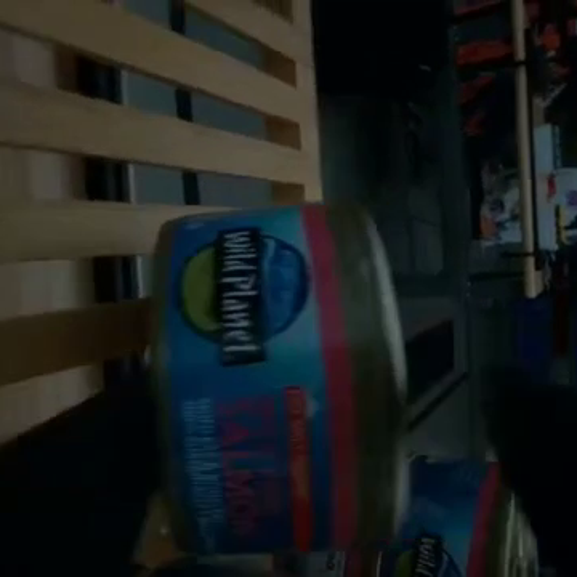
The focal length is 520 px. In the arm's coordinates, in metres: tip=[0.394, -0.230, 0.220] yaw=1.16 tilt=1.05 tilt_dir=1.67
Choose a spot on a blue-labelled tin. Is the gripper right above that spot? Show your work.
Blue-labelled tin: at (265, 377)
Where the gripper would land: (116, 367)
Offset right in the image ~ -0.020 m (measured parallel to the ground, though from here the point appears right of the landing spot)
Offset up in the image ~ 0.001 m
Image right, in the arm's axes = (cos(yaw), sin(yaw)) = (cos(1.16), sin(1.16)) = (0.399, 0.917)
Image up, in the arm's axes = (-sin(yaw), cos(yaw)) = (-0.917, 0.399)
Move = offset right * image right + offset up * image up = -0.020 * (0.399, 0.917) + 0.001 * (-0.917, 0.399) = (-0.009, -0.018) m
Target = tip + move = (0.394, -0.230) + (-0.009, -0.018) = (0.385, -0.248) m
Length of the move = sqrt((-0.009)**2 + (-0.018)**2) = 0.02012 m
Lined up (within 0.02 m)? 0.02012 >= 0.02, so no
